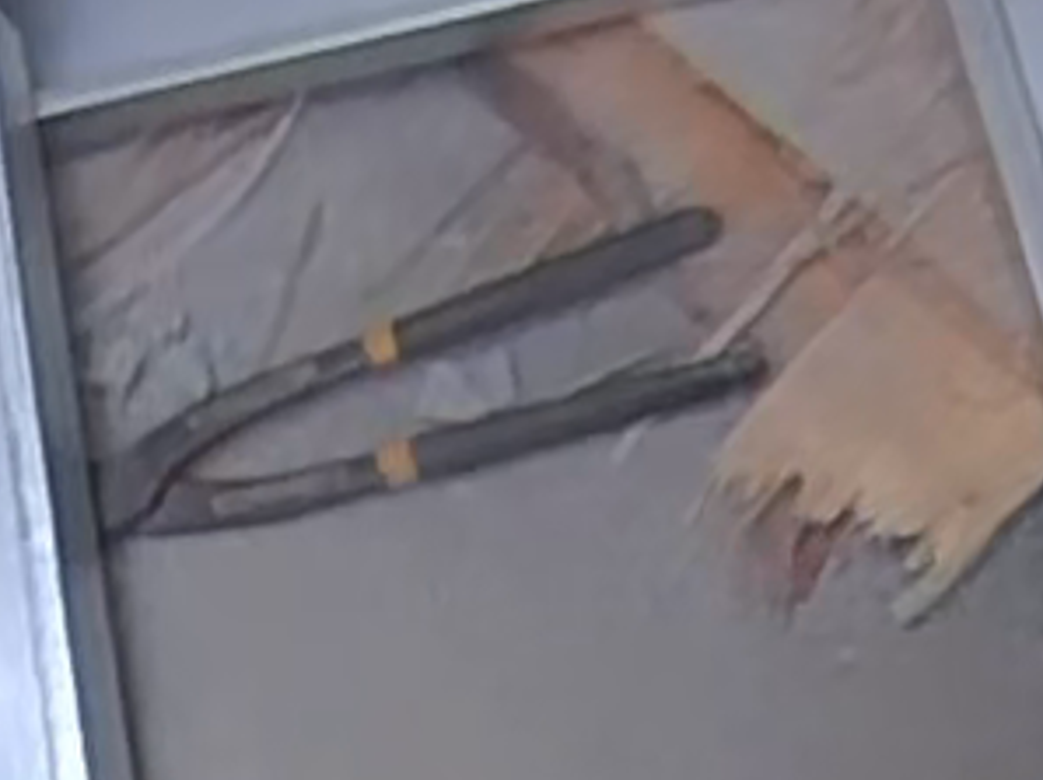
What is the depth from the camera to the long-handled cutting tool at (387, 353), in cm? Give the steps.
Opposite edges: (104, 536), (746, 352)
Physical size parallel to the image plane ≈ 20.0 cm
Size in pixels = √((746 - 104)² + (536 - 352)²) = 668 px
Focal length ≈ 2320 px
Distance = focal length · physical size / size in pixels = 2320 · 20.0 / 668 = 69.5 cm
